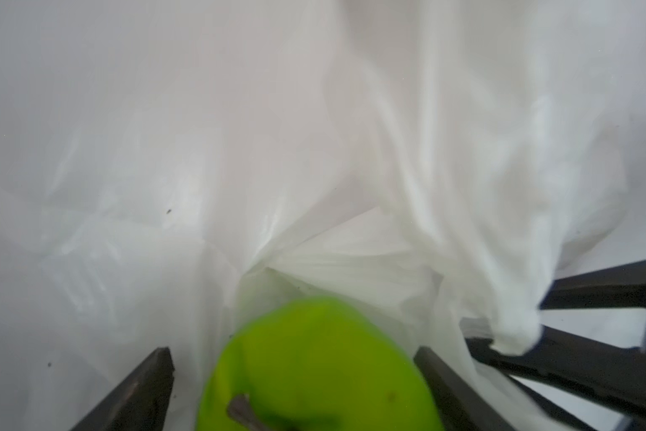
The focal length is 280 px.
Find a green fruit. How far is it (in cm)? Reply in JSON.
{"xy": [321, 396], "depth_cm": 7.3}
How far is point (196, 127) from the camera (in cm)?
11.5
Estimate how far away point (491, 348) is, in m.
0.117
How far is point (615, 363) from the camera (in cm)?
8.8
